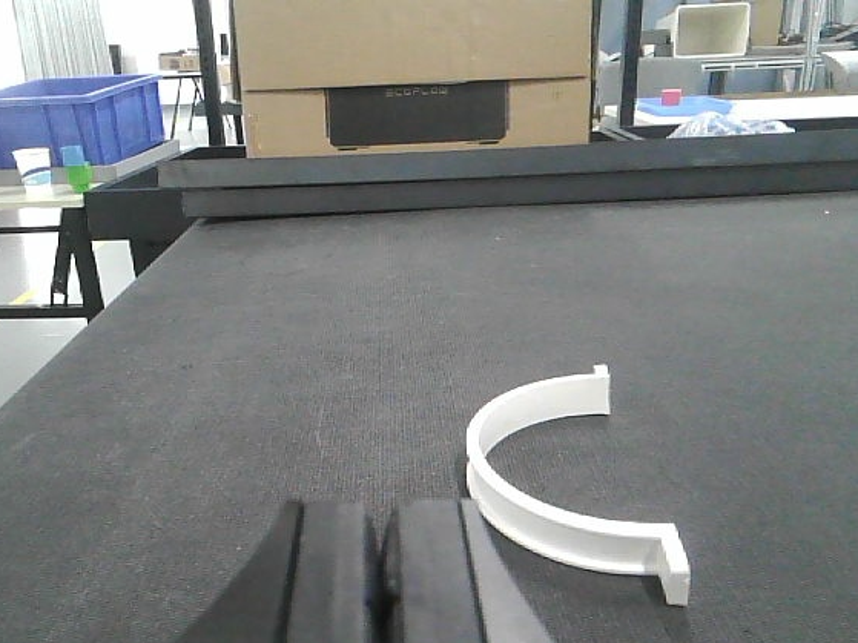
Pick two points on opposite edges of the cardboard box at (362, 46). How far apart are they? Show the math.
Actual span ≈ 45.7 cm
Edges: (238, 46), (590, 46)
Span in pixels = 590 − 238 = 352 px
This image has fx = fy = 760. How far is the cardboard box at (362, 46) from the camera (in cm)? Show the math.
Distance from the camera = focal length × actual span / span in pixels = 760 × 45.7 / 352 = 98.7 cm
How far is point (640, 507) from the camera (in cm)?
38.2
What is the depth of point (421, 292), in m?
0.722
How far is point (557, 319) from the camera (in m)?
0.632
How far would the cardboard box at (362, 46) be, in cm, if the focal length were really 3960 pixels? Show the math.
Distance from the camera = focal length × actual span / span in pixels = 3960 × 45.7 / 352 = 514.1 cm
